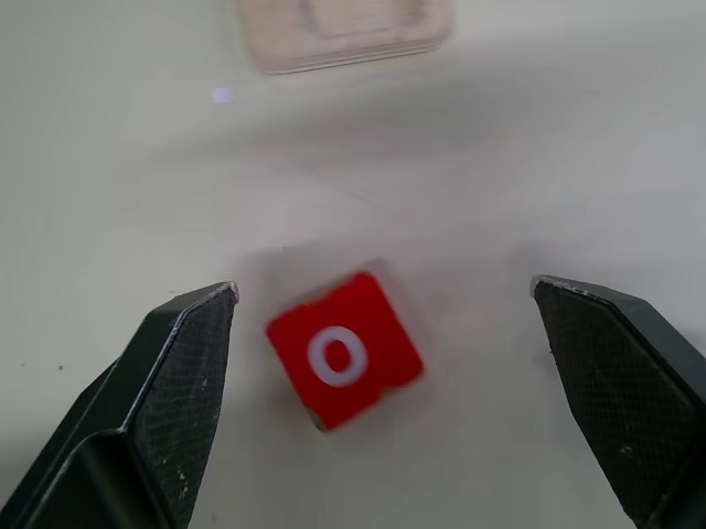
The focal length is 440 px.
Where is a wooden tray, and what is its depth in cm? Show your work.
Position in the image: (344, 31)
Endpoints: (244, 36), (447, 36)
Apparent size = 447 - 244 = 203 px
Real size ≈ 5.7 cm
Distance from the camera = focal length · real size / apparent size = 440 · 5.7 / 203 = 12.4 cm
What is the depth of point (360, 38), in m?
0.121
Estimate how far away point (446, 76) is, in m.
0.122
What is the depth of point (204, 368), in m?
0.080
